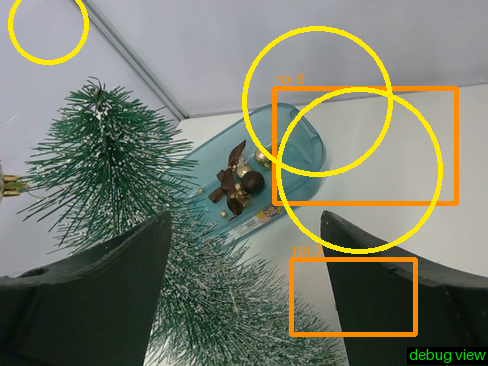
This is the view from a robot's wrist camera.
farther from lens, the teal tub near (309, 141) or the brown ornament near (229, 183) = The brown ornament.
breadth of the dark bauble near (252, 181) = 4.6 cm.
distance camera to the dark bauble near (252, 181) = 58.2 cm.
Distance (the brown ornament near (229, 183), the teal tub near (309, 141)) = 19.1 cm.
